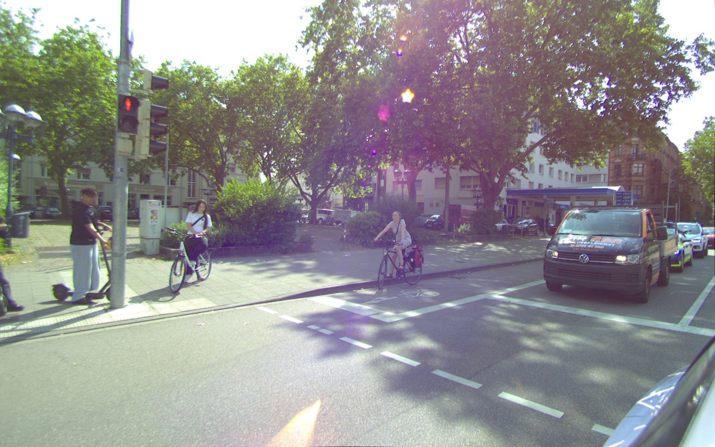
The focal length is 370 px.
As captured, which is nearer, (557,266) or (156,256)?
(557,266)

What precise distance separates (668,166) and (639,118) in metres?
73.0

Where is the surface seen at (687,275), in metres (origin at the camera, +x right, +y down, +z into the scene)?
(10.02, 1.62, 11.07)

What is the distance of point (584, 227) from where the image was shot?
9280 millimetres

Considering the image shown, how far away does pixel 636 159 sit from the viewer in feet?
200

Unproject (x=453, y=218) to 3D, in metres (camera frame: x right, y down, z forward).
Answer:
(9.39, -0.06, 34.38)

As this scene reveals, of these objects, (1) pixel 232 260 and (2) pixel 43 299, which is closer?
(2) pixel 43 299

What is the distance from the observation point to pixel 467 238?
21.4 metres

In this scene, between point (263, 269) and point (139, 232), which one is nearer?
point (263, 269)

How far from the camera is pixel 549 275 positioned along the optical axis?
323 inches

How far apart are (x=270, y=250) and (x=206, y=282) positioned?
181 inches

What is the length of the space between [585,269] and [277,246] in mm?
8809

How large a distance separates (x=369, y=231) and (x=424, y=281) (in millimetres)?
7337

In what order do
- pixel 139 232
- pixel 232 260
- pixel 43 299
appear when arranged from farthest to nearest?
pixel 139 232 > pixel 232 260 > pixel 43 299

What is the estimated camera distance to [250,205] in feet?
39.4

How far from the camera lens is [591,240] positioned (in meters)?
7.72

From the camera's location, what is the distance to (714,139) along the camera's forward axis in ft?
194

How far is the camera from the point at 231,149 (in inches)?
2111

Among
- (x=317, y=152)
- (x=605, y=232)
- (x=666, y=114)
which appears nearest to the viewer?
(x=605, y=232)

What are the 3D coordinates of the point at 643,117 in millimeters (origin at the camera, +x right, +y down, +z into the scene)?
(17759, -5957, 22554)

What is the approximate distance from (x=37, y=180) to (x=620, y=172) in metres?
88.5

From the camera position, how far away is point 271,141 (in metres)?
38.2

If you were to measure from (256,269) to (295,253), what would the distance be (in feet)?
11.2
